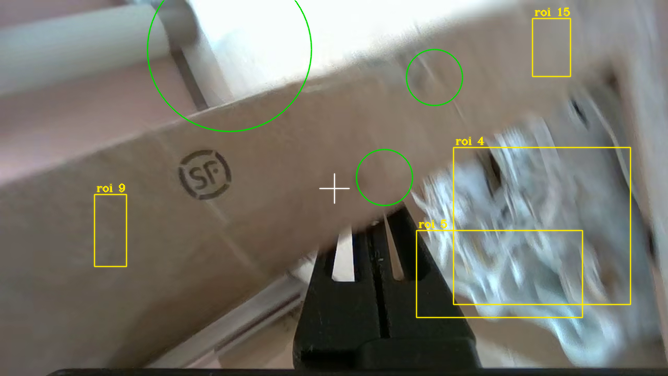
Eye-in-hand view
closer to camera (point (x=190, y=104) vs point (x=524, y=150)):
point (x=524, y=150)
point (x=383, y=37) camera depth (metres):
0.46
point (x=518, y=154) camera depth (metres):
0.29
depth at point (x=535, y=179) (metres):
0.28
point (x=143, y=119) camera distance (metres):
1.28
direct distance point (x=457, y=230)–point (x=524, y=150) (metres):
0.11
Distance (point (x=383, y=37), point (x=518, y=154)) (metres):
0.26
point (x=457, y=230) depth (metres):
0.36
